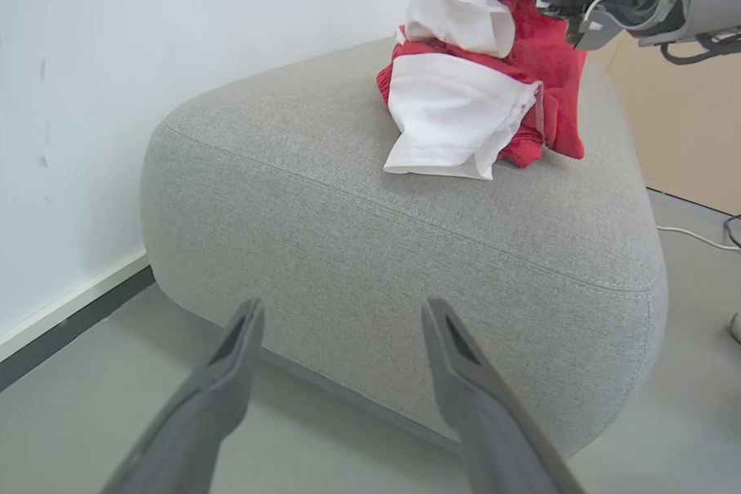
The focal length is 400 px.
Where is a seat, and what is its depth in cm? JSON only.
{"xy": [389, 256], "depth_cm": 34.3}
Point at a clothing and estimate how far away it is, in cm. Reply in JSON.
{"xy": [464, 109], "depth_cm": 31.3}
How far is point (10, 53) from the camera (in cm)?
35.8
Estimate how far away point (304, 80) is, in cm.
45.7
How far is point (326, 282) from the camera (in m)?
0.371
